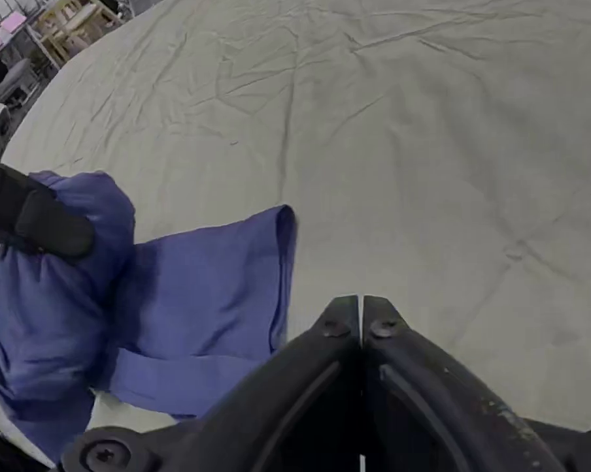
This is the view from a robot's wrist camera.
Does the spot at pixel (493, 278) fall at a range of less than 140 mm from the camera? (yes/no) No
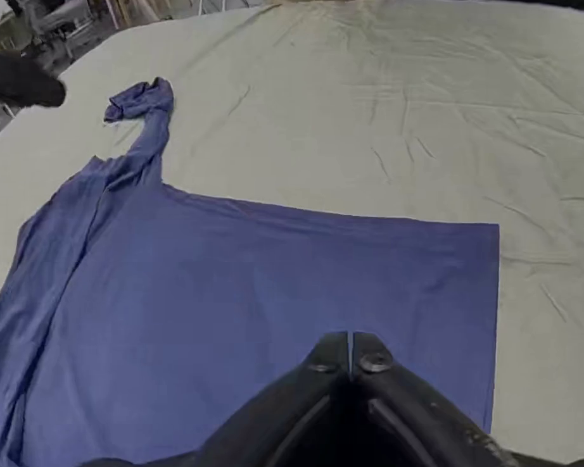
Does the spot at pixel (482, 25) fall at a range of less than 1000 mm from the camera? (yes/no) Yes
